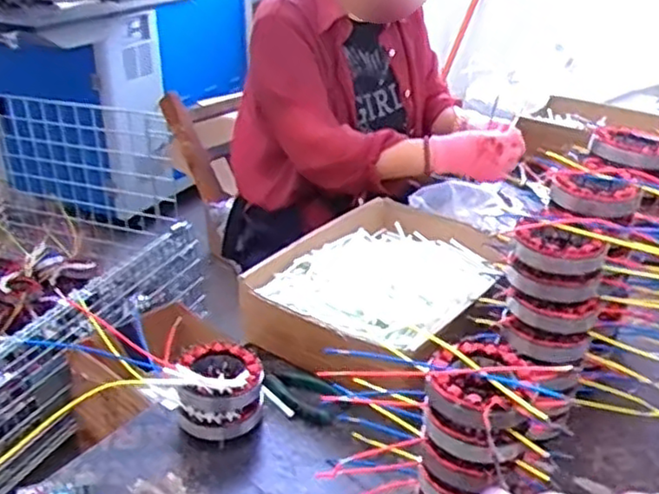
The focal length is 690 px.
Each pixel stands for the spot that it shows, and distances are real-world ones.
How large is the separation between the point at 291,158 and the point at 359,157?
160mm

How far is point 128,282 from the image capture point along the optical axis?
57.16 inches

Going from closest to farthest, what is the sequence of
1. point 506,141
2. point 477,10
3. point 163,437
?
point 163,437
point 506,141
point 477,10

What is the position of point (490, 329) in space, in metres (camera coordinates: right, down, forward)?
(0.166, 0.085, 0.708)

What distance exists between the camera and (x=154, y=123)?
1.492 metres

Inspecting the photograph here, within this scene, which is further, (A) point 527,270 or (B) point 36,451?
(B) point 36,451

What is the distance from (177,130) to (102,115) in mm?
282

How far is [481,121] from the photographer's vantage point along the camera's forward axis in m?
1.215

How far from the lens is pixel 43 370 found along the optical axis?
4.078 feet

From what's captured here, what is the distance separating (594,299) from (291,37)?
676mm

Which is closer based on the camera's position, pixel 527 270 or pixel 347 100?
pixel 527 270

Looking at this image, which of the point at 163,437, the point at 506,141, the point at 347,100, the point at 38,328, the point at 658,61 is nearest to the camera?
the point at 163,437

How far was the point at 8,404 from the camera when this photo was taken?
120.4cm

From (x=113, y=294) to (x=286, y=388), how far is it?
79.3cm

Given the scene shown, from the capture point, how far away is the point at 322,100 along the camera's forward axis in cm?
114.0

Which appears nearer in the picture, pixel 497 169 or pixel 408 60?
pixel 497 169

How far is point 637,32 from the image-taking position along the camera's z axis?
1.814 meters

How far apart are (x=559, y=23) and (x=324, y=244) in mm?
1326

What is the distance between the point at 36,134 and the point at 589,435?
4.749 ft

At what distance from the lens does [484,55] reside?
6.143 ft

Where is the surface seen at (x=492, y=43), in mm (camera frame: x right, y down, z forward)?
(454, -565, 1917)

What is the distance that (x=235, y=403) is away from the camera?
0.677 meters

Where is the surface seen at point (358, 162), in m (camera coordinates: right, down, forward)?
(0.043, -0.127, 1.040)
